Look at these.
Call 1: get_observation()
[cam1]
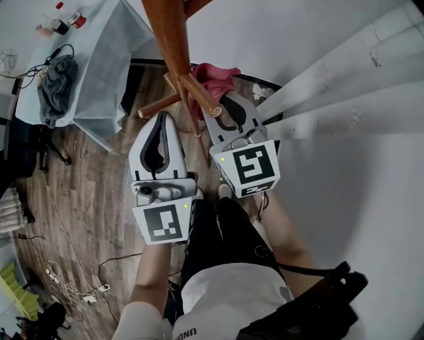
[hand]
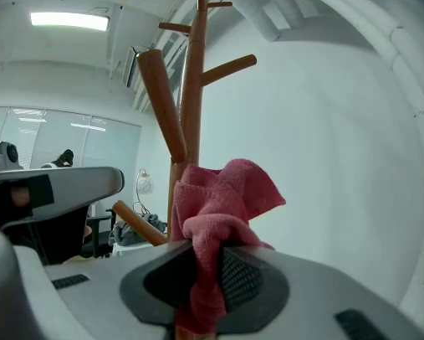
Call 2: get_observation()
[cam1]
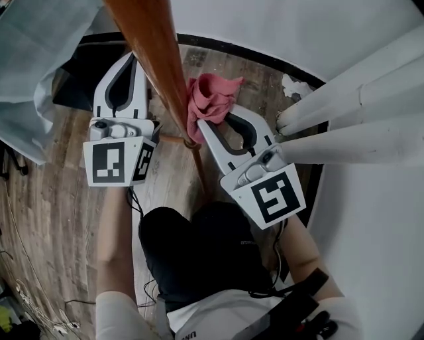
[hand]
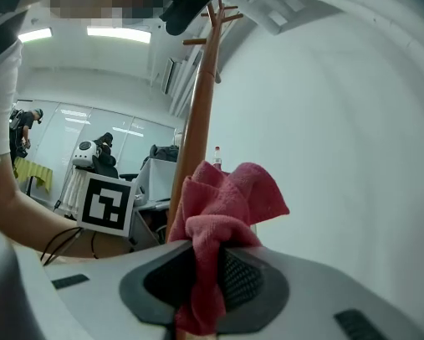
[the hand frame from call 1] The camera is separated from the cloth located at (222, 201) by 99 millimeters.
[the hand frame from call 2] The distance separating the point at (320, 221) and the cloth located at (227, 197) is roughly 453 millimeters.
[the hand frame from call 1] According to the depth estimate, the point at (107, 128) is 1355 millimeters from the camera.
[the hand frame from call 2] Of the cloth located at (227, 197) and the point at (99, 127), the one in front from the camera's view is the cloth located at (227, 197).
